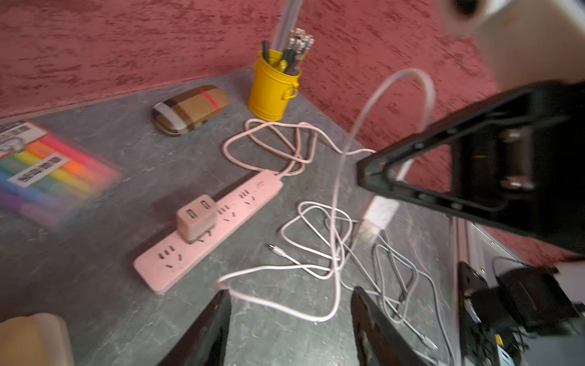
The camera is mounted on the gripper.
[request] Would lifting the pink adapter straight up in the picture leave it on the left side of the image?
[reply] yes
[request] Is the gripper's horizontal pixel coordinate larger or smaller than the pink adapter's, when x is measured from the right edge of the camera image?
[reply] smaller
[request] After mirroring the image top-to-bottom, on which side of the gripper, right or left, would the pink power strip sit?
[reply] left
